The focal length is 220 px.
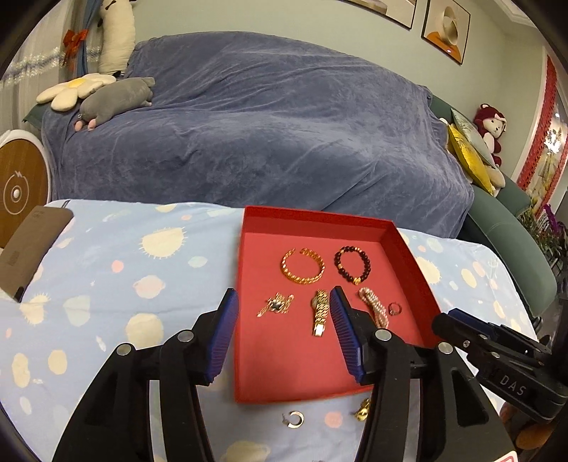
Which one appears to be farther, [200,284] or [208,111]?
[208,111]

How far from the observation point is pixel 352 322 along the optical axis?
88 mm

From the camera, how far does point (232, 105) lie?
2.895 ft

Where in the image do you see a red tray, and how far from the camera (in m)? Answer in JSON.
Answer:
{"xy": [320, 215], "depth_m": 0.317}

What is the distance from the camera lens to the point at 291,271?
0.947ft

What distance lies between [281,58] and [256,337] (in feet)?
4.063

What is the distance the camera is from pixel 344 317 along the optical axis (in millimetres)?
94

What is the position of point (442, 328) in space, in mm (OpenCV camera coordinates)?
(122, 70, 129)

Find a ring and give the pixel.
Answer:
[395,308]

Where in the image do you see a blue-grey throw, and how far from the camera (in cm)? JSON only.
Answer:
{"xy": [266, 124], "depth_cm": 76.1}

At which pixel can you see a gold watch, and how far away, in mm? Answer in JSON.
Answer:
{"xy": [320, 311], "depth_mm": 243}

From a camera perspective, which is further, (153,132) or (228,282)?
(153,132)

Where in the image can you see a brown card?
(32, 249)

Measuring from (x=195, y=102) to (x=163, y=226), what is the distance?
0.919 metres

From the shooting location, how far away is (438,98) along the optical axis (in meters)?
1.130

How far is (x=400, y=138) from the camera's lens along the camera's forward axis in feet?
3.240

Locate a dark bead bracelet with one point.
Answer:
(352,265)

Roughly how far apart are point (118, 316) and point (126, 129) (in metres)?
0.795

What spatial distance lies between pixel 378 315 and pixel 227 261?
0.676ft

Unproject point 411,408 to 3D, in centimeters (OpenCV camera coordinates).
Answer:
(14.5, 19.5, 16.5)

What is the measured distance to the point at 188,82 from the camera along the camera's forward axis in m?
0.883

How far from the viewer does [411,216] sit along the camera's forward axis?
86.1 centimetres

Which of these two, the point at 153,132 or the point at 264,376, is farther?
the point at 153,132
